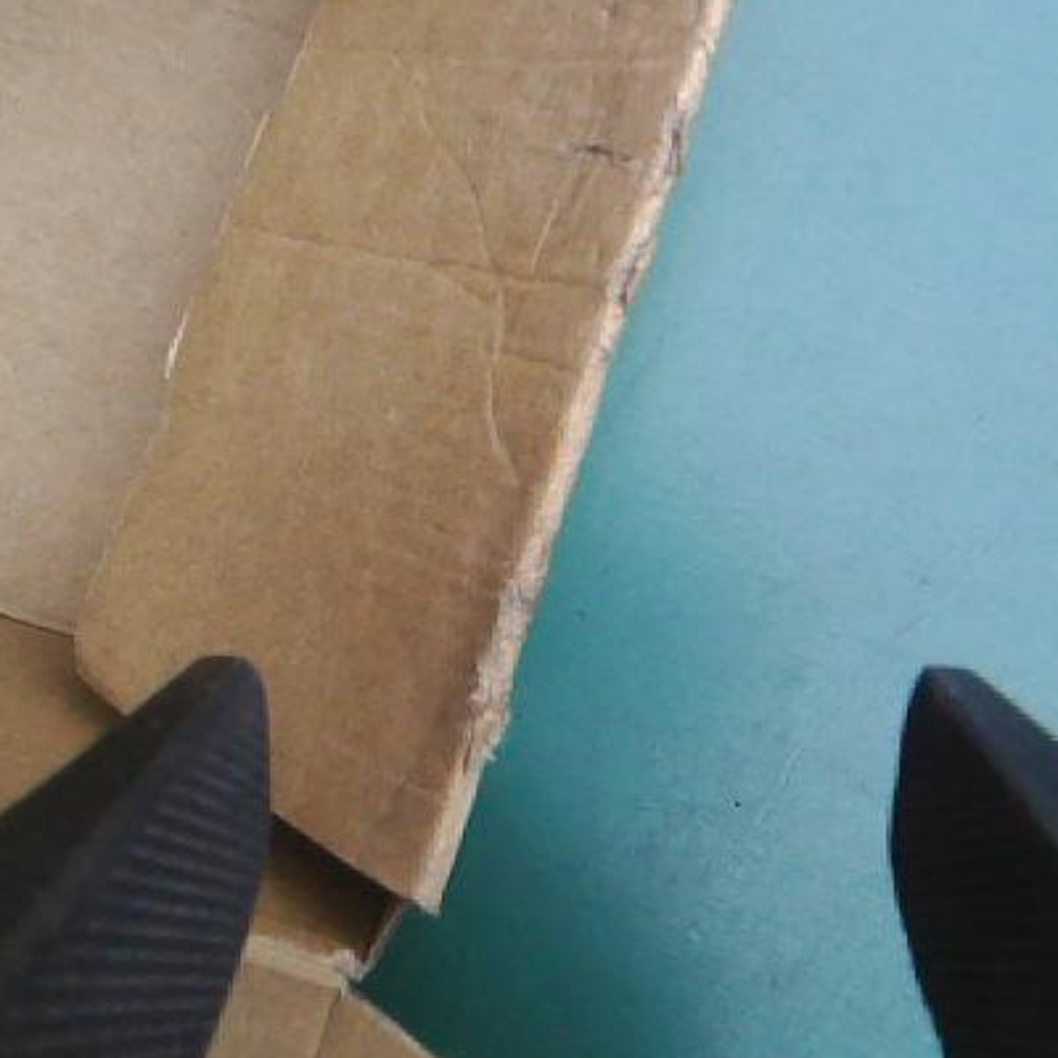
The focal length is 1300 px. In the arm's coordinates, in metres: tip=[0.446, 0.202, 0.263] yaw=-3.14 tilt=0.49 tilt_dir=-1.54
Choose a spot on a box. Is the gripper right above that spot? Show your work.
Box: pixel (144, 355)
Going straight down, the gripper lands at: (577, 654)
Gap right in the picture ≈ -0.102 m
Gap up in the picture ≈ 0.066 m
Picture right, in the arm's axes = (cos(yaw), sin(yaw)) = (cos(-3.14), sin(-3.14)) = (-1.000, -0.002)
Picture up, in the arm's axes = (-sin(yaw), cos(yaw)) = (0.002, -1.000)
Move = gap right × picture right + gap up × picture up = -0.102 × (-1.000, -0.002) + 0.066 × (0.002, -1.000) = (0.102, -0.066) m
Target = tip + move = (0.446, 0.202) + (0.102, -0.066) = (0.548, 0.136) m
Distance to move = √(0.102² + (-0.066)²) = 0.121 m
Lined up (within 0.02 m)? 0.121 ≥ 0.02, so no
